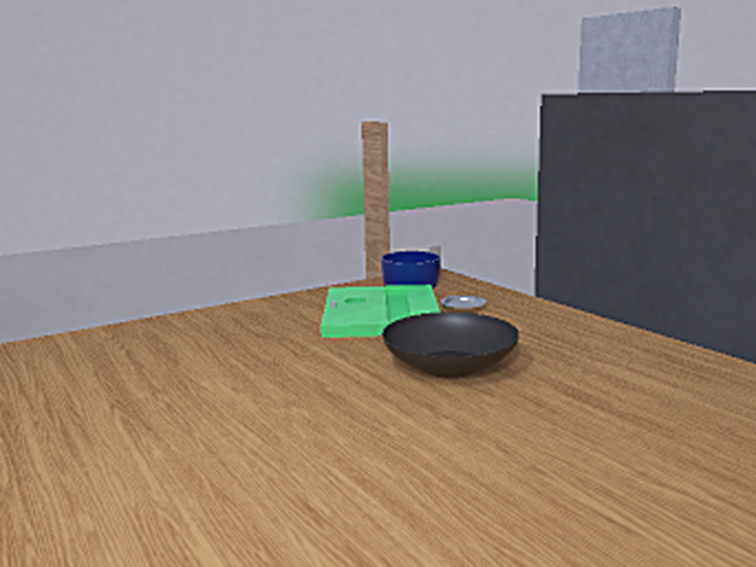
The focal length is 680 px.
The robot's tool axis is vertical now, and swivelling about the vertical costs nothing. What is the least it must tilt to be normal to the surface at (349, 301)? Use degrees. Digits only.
2
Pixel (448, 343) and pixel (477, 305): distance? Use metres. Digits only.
0.20
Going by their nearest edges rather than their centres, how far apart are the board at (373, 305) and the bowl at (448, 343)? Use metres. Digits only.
0.05
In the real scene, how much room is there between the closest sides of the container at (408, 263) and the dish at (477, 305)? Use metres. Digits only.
0.08
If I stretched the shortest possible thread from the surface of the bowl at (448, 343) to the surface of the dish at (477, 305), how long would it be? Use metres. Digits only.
0.13
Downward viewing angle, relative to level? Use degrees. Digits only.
15
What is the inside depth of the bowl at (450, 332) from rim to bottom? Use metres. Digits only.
0.04
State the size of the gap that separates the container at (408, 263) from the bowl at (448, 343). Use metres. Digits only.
0.25
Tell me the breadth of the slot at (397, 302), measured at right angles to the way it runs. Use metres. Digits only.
0.03
